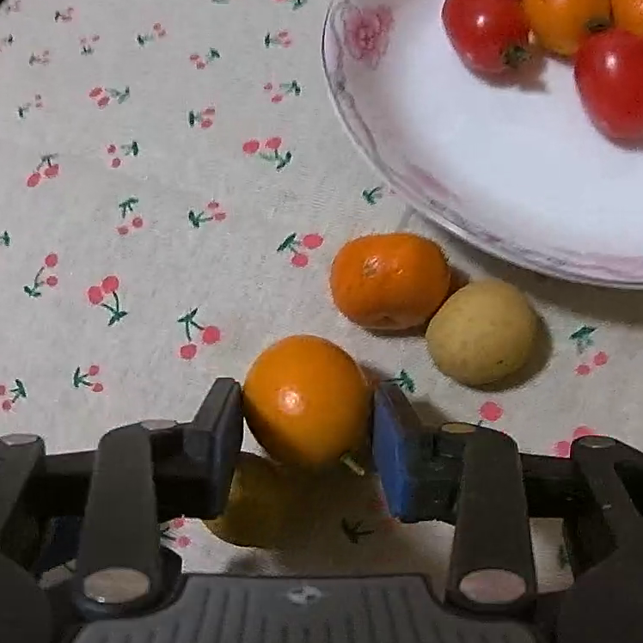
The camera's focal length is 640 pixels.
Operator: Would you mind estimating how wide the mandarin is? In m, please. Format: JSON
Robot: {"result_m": 0.035}
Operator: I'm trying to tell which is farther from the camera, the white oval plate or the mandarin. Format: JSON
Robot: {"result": "white oval plate"}
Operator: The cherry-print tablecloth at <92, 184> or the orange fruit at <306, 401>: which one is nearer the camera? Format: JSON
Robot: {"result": "orange fruit"}
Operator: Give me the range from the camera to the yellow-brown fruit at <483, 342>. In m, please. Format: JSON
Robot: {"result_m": 0.162}
